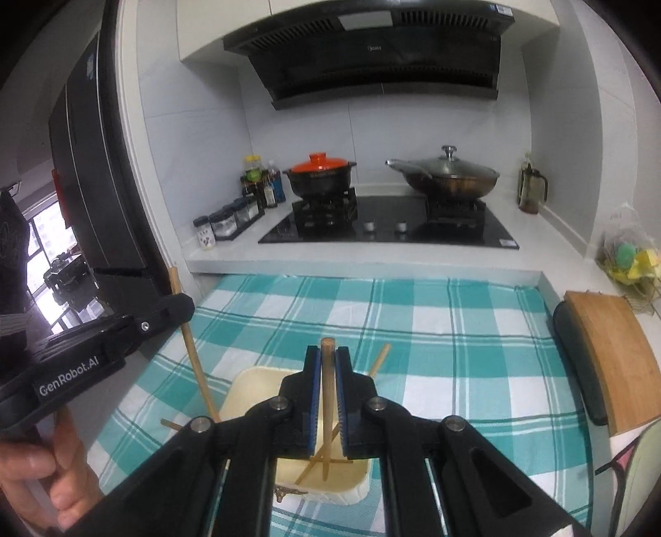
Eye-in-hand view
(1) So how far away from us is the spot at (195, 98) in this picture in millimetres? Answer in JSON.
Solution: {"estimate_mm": 653}
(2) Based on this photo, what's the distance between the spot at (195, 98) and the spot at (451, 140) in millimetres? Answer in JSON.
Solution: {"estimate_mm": 1005}
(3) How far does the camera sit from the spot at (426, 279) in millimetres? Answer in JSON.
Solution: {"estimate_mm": 554}
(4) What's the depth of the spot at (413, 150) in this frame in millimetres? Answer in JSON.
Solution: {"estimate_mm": 887}
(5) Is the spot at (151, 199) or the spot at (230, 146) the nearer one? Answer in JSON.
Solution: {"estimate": "spot at (151, 199)"}
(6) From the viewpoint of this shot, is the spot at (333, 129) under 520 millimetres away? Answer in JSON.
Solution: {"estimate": false}
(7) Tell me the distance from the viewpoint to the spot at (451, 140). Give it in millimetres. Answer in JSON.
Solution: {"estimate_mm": 808}
